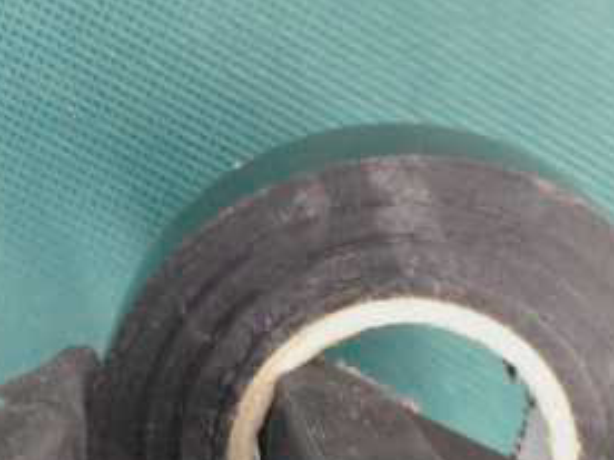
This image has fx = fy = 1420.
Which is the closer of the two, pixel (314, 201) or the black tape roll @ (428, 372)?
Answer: Should be pixel (314, 201).
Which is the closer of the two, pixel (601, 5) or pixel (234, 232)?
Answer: Should be pixel (234, 232).
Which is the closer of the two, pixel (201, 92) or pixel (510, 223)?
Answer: Should be pixel (510, 223).
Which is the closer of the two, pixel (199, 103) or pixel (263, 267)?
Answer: Should be pixel (263, 267).
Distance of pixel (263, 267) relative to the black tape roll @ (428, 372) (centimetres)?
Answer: I'd say 7.0cm.
